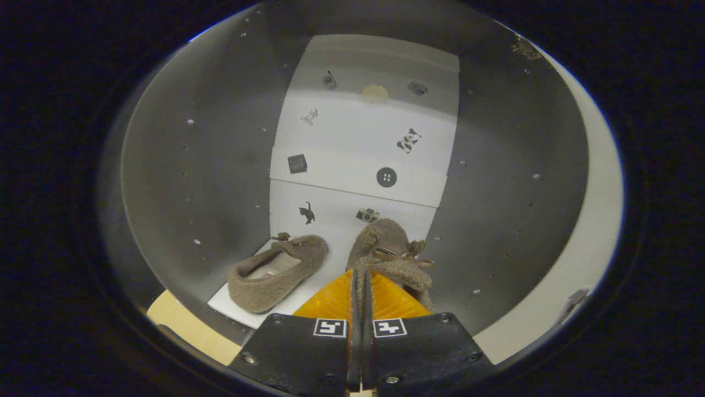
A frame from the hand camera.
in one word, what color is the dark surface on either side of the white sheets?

gray

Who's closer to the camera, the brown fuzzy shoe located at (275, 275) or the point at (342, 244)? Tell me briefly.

That would be the brown fuzzy shoe located at (275, 275).

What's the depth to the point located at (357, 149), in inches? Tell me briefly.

Around 12.0 inches.

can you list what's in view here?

a pair of fuzzy brown shoes, white sheets with small pictures or items on them, and a black and orange gripper with square markers.

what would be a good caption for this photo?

a gripper reaches toward one of two fuzzy brown shoes beside a white sheet dotted with little figures.

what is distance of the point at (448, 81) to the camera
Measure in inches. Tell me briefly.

Roughly 9.8 inches from the viewpoint.

